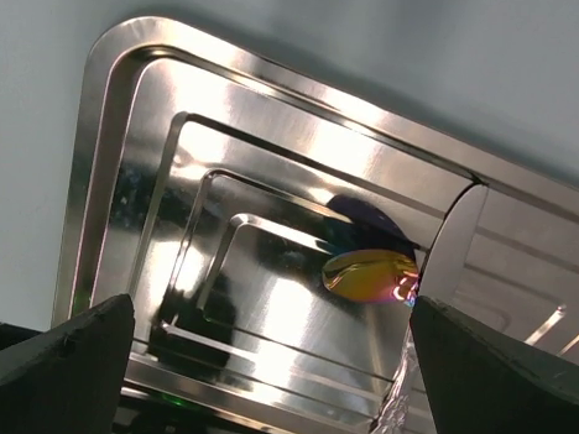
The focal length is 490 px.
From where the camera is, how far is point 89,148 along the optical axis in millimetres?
240

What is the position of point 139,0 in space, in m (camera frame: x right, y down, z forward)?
(-0.064, -0.091, 0.207)

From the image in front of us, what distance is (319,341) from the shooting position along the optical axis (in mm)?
313

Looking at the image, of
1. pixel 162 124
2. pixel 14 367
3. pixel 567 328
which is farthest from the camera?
pixel 567 328

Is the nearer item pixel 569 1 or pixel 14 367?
pixel 14 367

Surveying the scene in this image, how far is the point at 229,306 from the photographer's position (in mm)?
301

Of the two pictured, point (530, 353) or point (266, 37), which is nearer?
point (530, 353)

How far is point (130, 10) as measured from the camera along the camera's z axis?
0.686ft

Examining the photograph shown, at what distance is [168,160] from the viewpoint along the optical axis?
245 mm

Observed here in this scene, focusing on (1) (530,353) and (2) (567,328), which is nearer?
(1) (530,353)

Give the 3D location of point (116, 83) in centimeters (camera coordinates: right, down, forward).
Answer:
(-7.9, -6.1, 22.1)

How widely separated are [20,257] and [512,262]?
0.293m

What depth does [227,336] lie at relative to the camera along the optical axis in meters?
0.317

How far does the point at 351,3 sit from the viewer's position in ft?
0.661

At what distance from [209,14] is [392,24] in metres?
0.077

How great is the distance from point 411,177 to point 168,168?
12.2 centimetres

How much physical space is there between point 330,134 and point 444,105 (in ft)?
0.173

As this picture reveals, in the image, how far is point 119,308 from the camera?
0.432 ft

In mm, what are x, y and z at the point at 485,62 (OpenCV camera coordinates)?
(83, -66, 211)

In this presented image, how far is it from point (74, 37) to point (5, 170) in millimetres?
92

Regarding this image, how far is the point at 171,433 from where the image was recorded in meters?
0.356

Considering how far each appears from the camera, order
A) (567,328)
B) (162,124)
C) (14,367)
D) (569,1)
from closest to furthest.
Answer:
(14,367) → (569,1) → (162,124) → (567,328)

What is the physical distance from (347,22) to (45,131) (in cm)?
15.8
